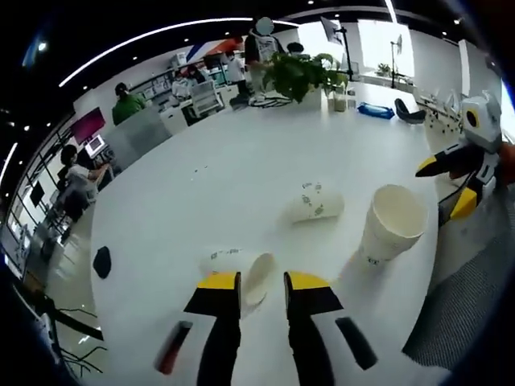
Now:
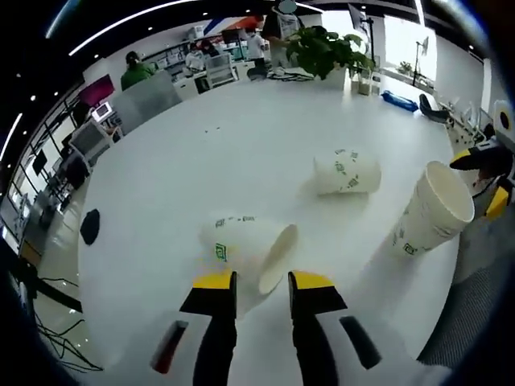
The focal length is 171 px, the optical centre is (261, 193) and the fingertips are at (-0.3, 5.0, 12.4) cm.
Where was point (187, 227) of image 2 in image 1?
[186, 260]
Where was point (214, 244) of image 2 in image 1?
[211, 271]
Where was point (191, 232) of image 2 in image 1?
[190, 263]
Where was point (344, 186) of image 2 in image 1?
[312, 214]
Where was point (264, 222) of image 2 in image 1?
[246, 253]
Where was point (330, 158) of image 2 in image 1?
[298, 191]
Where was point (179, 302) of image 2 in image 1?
[183, 305]
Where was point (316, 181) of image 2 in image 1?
[289, 212]
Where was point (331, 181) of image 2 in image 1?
[300, 211]
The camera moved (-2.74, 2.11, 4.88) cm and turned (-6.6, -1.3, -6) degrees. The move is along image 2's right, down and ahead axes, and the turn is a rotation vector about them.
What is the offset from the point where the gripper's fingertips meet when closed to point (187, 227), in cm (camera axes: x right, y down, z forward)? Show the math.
In image 1: (186, 260)
Lens distortion: too large to triangulate
Estimated depth ≈ 22.8 cm
Right of the camera ≈ -10.9 cm
Down from the camera ≈ 5.1 cm
From the fingertips = (right, down, depth) - fingertips = (-10.9, 5.1, 22.8) - (-0.3, 5.0, 12.4) = (-10.6, 0.1, 10.4) cm
Between the fingers? no
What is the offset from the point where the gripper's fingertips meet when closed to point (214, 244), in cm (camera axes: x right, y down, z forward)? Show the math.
In image 1: (211, 271)
Lens distortion: small
With the camera's turn undone = (211, 271) rotated by (6.6, 1.3, 6) degrees = (211, 243)
Shift in x = 211 - 214 = -3 px, too small to triangulate
Estimated depth ≈ 15.0 cm
Right of the camera ≈ -4.4 cm
Down from the camera ≈ 4.8 cm
From the fingertips = (right, down, depth) - fingertips = (-4.4, 4.8, 15.0) - (-0.3, 5.0, 12.4) = (-4.1, -0.2, 2.6) cm
Between the fingers? no
